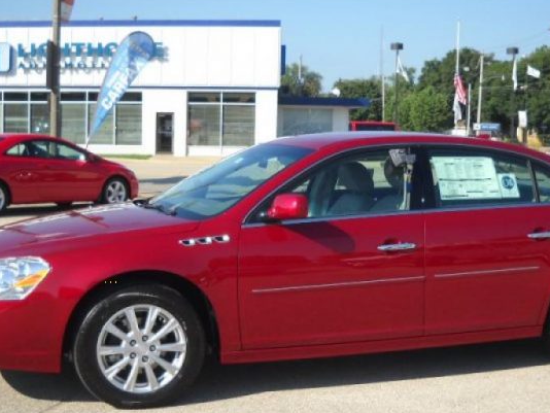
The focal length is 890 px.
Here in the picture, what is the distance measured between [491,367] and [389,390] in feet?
3.20

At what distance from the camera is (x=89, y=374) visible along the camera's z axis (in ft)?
16.4

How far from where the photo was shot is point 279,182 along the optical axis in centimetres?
549

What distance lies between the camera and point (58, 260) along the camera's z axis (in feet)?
16.4

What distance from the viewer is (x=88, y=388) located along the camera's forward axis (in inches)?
200

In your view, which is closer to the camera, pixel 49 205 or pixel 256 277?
pixel 256 277

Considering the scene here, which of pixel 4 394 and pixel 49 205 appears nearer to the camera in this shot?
pixel 4 394

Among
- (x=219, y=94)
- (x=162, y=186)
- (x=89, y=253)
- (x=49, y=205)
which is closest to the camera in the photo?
(x=89, y=253)

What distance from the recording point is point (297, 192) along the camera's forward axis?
5.51 metres

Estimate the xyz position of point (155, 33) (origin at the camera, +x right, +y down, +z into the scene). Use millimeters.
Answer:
(-5928, -8559, 44670)

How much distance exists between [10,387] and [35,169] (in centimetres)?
1072

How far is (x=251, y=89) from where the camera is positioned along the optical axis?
44.5m

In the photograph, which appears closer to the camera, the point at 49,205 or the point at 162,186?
the point at 49,205

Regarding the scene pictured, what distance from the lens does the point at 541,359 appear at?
248 inches

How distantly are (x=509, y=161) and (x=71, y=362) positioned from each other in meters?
3.16

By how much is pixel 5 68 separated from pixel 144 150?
8158 millimetres

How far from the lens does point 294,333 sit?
535 centimetres

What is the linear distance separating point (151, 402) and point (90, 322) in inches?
23.1

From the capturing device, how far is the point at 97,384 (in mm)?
5016

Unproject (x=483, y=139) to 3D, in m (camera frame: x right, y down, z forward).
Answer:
(1.47, -0.47, 6.25)

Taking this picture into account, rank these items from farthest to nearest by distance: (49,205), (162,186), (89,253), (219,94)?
(219,94), (162,186), (49,205), (89,253)

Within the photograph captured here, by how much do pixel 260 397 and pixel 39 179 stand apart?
11303 millimetres

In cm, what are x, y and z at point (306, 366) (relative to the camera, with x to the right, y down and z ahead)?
(22, 110, 612)
